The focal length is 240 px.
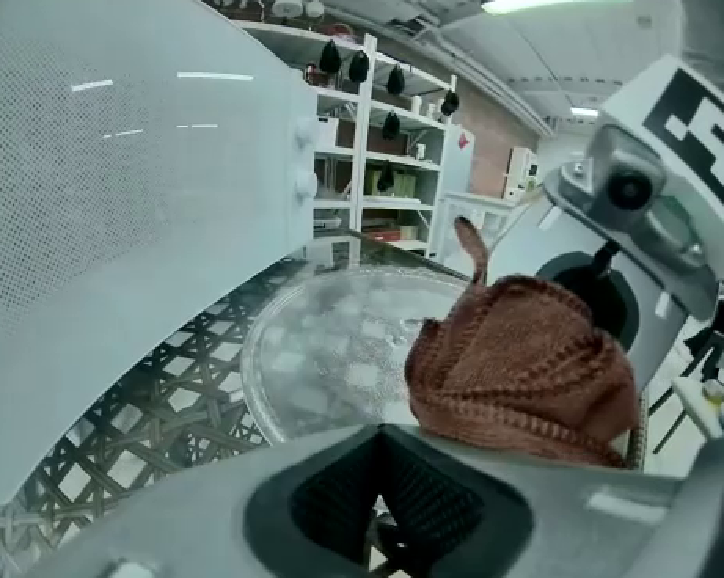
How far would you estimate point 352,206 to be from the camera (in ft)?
6.303

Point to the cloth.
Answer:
(523, 363)

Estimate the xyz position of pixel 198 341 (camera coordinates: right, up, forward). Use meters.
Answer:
(-0.148, -0.044, 0.189)

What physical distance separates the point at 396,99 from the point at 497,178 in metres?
2.581

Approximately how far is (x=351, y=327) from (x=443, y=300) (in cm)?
10.2

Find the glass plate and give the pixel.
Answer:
[327, 347]

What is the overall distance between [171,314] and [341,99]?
2003 mm

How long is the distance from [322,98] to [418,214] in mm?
1522

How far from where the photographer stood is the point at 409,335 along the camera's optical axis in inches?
7.80

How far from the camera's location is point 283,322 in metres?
0.197

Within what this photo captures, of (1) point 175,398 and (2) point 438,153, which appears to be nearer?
(1) point 175,398

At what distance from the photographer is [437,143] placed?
2225mm

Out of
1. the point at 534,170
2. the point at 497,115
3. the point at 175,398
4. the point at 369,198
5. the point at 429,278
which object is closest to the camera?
the point at 175,398

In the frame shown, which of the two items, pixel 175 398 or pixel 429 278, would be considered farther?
pixel 429 278

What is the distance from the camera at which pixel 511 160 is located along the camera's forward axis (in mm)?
3741

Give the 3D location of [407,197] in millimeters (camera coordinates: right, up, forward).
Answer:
(479, 997, 2471)

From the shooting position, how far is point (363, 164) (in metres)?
1.802

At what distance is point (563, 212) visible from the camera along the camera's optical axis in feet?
0.303

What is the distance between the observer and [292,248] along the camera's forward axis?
1.122 feet
